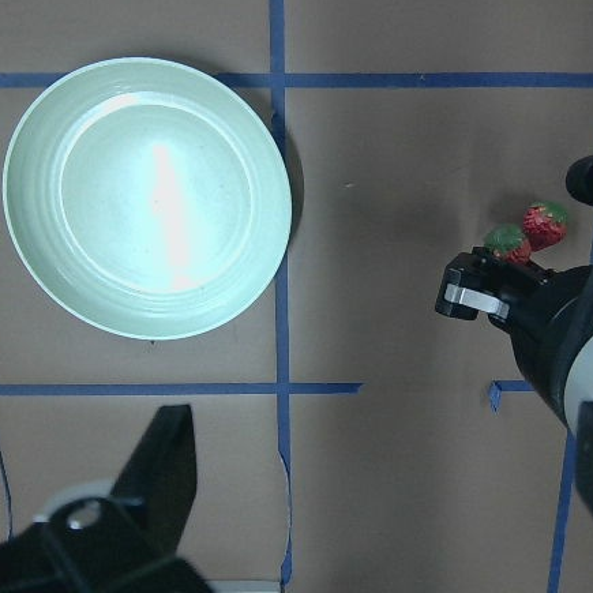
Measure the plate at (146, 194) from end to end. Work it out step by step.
True span ≈ 19.5 cm
Edge pixels: (3, 198), (289, 198)
Apparent span = 289 - 3 = 286 px
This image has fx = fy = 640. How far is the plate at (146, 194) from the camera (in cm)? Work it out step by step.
Depth = focal length × true span / apparent span = 640 × 19.5 / 286 = 43.6 cm
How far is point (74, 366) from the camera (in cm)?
50.1
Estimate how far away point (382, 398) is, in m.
0.514
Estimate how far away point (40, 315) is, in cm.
48.8
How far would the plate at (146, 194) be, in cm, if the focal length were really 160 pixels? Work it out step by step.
Depth = focal length × true span / apparent span = 160 × 19.5 / 286 = 10.9 cm
